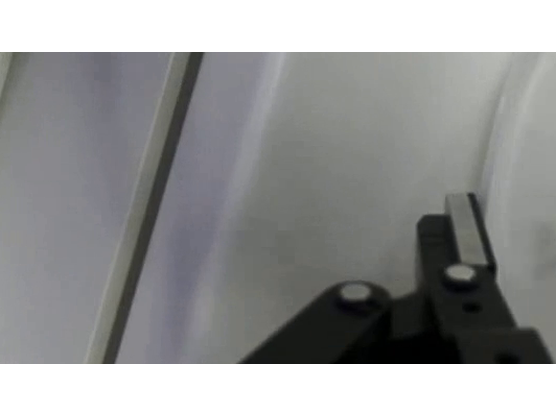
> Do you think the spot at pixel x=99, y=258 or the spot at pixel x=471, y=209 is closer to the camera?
spot at pixel x=471, y=209
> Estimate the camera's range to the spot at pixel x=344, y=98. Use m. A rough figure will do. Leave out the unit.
0.16
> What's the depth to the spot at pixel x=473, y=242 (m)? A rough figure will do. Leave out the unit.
0.14
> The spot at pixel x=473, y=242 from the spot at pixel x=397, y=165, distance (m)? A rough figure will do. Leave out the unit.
0.04
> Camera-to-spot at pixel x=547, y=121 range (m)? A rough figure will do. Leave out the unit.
0.20
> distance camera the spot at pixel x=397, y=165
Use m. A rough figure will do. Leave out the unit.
0.18
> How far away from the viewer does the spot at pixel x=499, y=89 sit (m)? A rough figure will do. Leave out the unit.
0.19
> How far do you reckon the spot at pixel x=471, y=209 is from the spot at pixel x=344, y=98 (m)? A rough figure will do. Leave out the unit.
0.04
